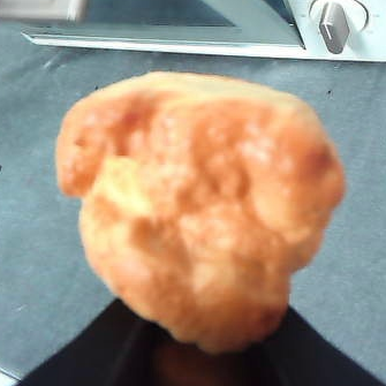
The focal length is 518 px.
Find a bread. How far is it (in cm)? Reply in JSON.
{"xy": [198, 203], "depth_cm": 8.0}
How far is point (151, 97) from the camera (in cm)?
9.1
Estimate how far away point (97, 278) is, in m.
0.412
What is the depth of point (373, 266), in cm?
33.1
